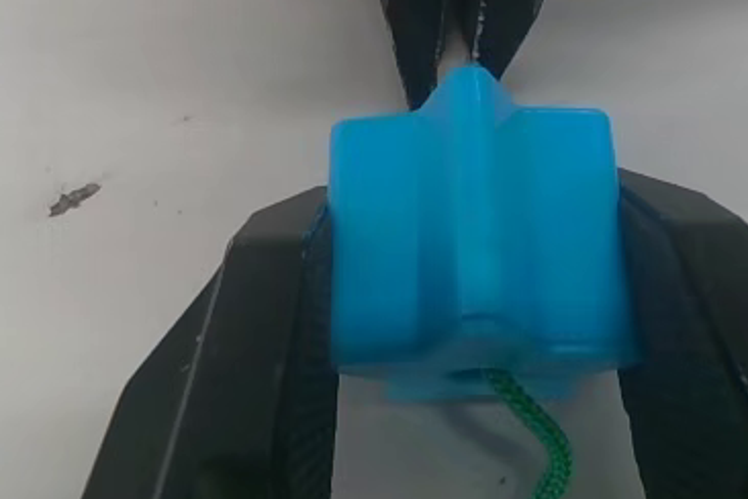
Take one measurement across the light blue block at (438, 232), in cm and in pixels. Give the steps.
Physical size ≈ 2.9 cm
Endpoints: (334, 236), (618, 226)
Size in pixels = √((618 - 334)² + (236 - 226)²) = 284 px
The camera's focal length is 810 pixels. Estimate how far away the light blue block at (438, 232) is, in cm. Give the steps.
Depth = focal length · physical size / size in pixels = 810 · 2.9 / 284 = 8.3 cm
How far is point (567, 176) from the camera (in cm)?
8.4
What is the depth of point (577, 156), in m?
0.09
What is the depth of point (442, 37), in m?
0.10
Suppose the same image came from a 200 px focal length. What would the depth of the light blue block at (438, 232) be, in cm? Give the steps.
Depth = focal length · physical size / size in pixels = 200 · 2.9 / 284 = 2.0 cm
